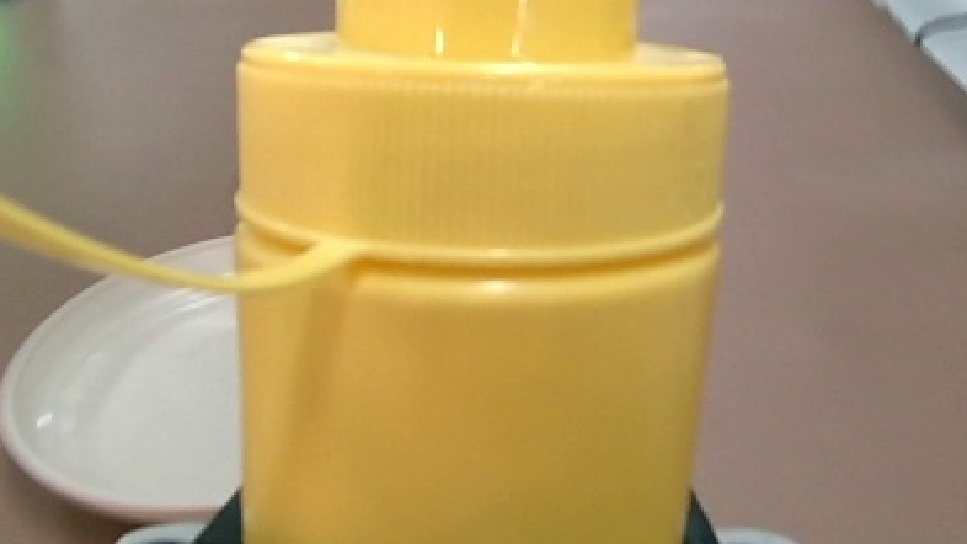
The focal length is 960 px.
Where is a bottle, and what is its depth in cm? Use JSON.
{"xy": [471, 407], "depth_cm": 9.3}
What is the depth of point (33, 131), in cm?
69.6
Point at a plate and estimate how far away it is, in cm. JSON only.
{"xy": [121, 390], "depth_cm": 42.0}
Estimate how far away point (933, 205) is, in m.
0.593
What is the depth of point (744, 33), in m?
0.912
